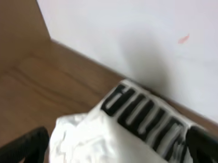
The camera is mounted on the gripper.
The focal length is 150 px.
From the camera's point of view, is the white wall located at (176, 53) more than 200 millimeters away? Return JSON.
=> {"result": true}
Tell me how far into the scene the bundled shirt located at (89, 135) sits, measured from the camera. (Unit: mm) Roughly is fine. Return JSON.
=> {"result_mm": 298}
What's the range from the camera to the surface at (70, 143)? (Unit: mm) Roughly is fine. Return JSON.
=> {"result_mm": 295}
At what distance from the camera does the surface at (70, 28) appear? (Unit: mm) Roughly is fine. Return JSON.
=> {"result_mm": 408}
So how far away from us is the surface at (185, 57) in this picture? (Unit: mm) Roughly is fine. Return JSON.
=> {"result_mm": 263}
Say the depth of the surface at (95, 16). (Unit: mm) Roughly is fine. Return JSON.
=> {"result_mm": 329}
Give me the depth of the surface at (61, 65). (Unit: mm) Roughly is fine. Return JSON.
=> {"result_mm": 431}
Give me the difference in range between the surface at (36, 11) and the surface at (213, 80), the first being farther. (Unit: mm) Roughly is fine. Return JSON.
=> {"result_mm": 167}
